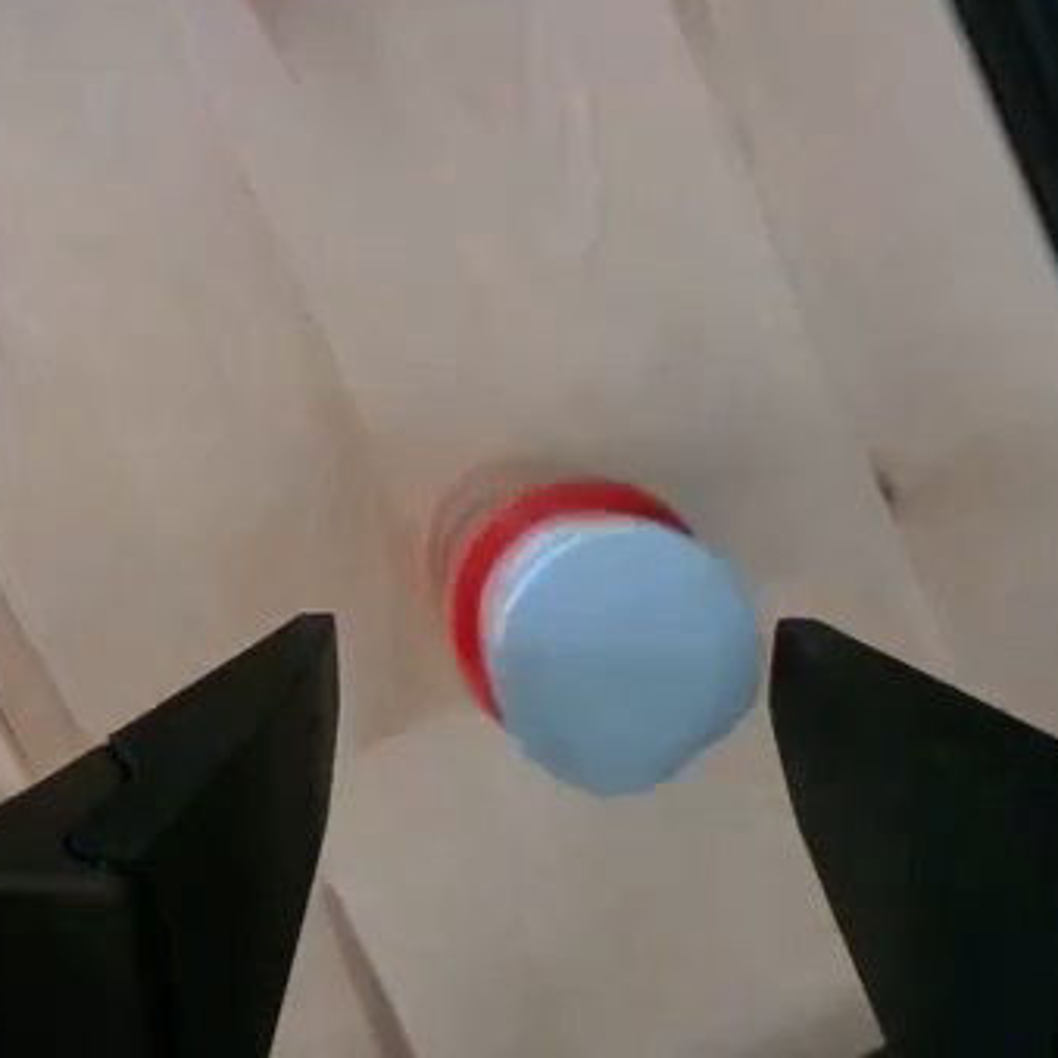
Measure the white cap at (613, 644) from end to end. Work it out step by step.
Actual span: about 2.8 cm
Edges: (516, 547), (710, 741)
Apparent span = sqrt((710 - 516)^2 + (741 - 547)^2) = 274 px
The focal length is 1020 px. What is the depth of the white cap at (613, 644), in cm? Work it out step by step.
Depth = focal length * actual span / apparent span = 1020 * 2.8 / 274 = 10.4 cm
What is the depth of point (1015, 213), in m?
0.207
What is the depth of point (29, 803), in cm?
6.7
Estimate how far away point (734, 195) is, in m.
0.201
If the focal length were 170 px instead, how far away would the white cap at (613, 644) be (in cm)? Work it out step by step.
Depth = focal length * actual span / apparent span = 170 * 2.8 / 274 = 1.7 cm
